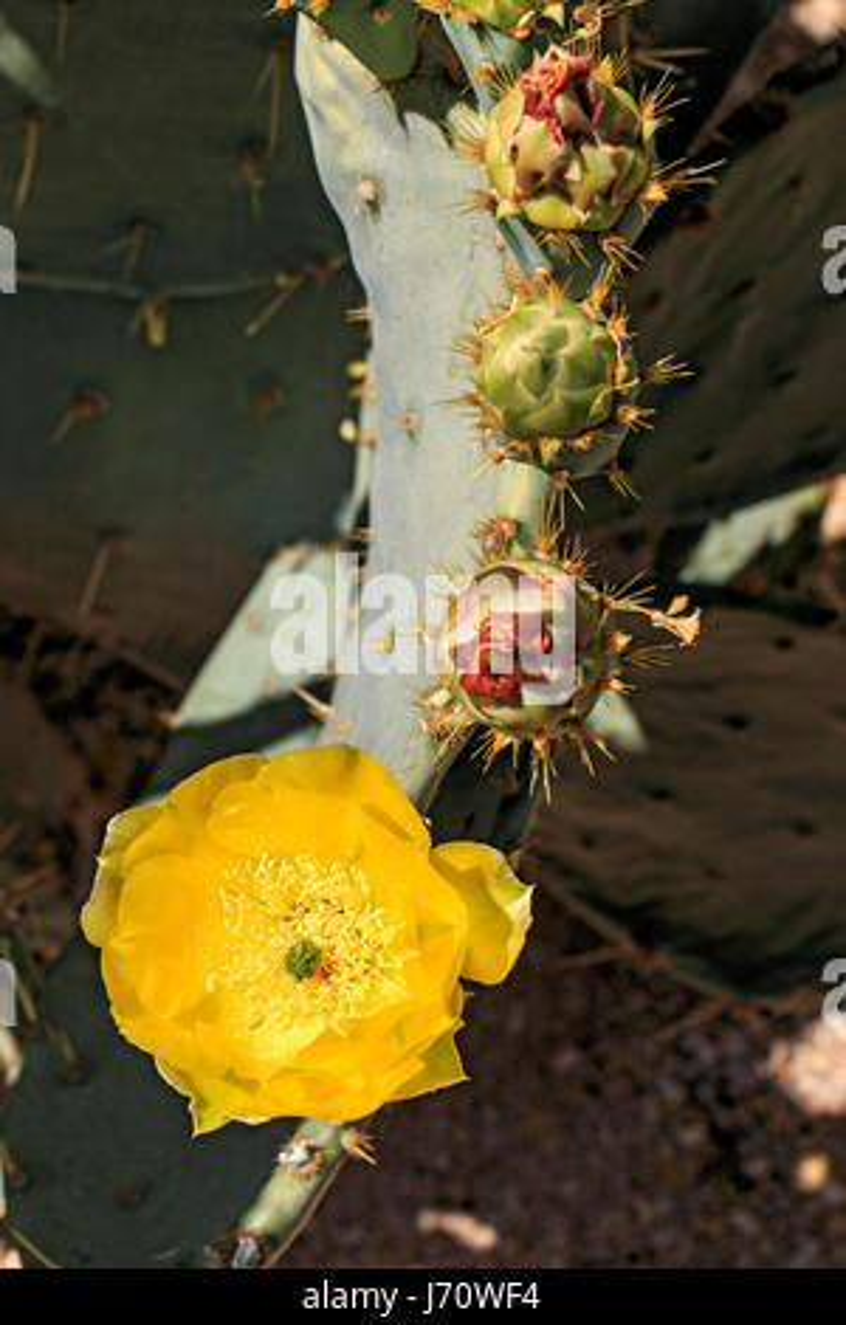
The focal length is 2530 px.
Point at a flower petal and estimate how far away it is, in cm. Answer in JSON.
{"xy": [351, 785], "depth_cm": 44.4}
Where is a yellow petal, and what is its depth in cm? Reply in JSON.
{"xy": [114, 872], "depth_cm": 44.8}
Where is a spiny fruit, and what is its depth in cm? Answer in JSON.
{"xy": [537, 652], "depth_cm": 40.5}
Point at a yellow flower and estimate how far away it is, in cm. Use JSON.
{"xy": [297, 937], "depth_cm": 44.5}
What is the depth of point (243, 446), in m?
0.65
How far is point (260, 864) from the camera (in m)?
0.45
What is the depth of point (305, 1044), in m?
0.44
